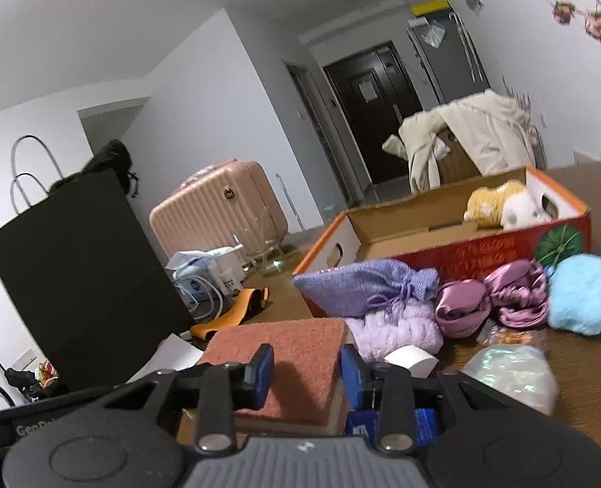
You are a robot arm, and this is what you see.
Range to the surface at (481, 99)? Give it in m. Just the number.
0.916

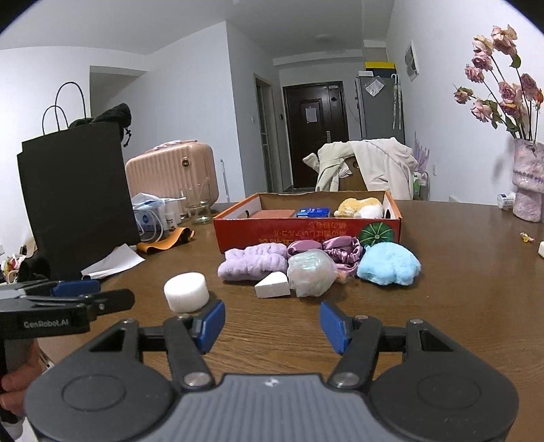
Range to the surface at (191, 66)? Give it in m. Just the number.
2.481

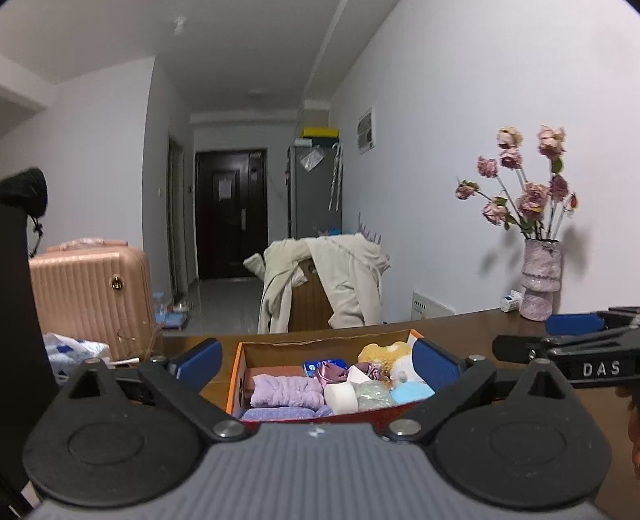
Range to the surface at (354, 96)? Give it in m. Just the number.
2.535

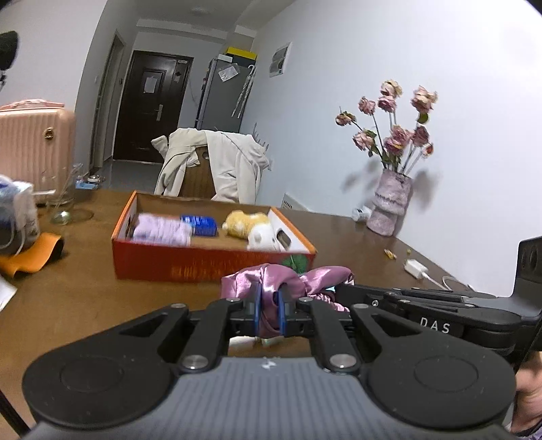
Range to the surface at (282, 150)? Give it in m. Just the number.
1.900

